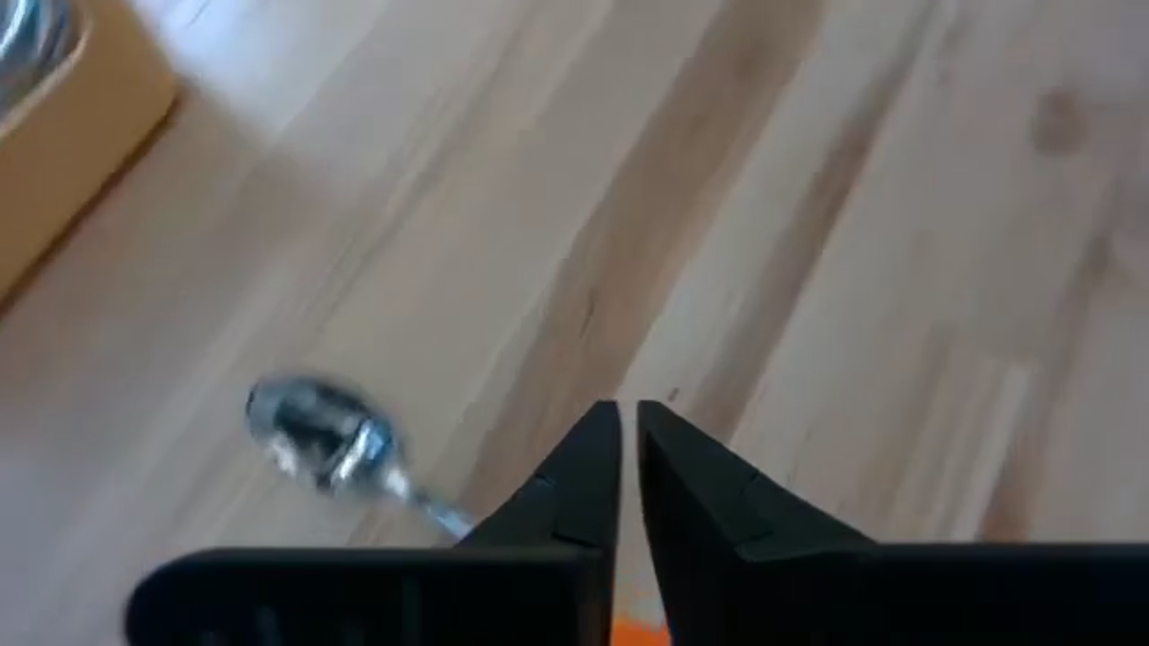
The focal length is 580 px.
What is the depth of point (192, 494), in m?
0.21
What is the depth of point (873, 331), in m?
0.22
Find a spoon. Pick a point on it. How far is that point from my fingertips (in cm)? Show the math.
Where the fingertips would meet: at (632, 429), depth ~ 11.0 cm
Spoon: at (325, 433), depth ~ 21.1 cm
Forward = object depth - fingertip depth = 21.1 - 11.0 = 10.1 cm
Right of the fingertips ~ -10.2 cm
Down from the fingertips ~ 1.9 cm
Straight-line distance = sqrt(forward**2 + right**2 + down**2) = sqrt(10.1**2 + (-10.2)**2 + 1.9**2) = 14.5 cm
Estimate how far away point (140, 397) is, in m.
0.22
